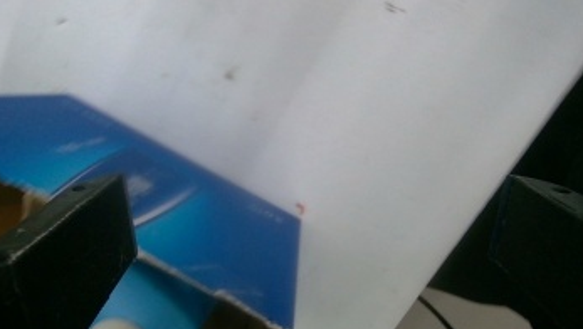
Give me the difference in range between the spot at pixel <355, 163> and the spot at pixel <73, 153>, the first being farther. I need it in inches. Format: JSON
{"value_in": 3.9}
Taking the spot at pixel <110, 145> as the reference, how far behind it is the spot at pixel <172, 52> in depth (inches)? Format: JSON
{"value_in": 1.7}
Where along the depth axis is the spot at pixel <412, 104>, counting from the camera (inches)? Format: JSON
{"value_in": 12.5}
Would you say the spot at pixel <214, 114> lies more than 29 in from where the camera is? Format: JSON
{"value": false}
